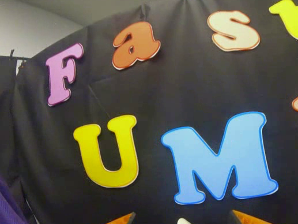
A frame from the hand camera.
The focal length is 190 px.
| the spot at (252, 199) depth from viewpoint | 0.46 m |
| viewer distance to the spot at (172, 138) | 0.62 m |
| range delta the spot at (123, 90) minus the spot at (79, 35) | -0.15 m |
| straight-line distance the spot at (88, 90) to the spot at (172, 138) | 0.45 m |
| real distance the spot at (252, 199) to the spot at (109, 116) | 0.62 m |
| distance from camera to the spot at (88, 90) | 0.80 m |
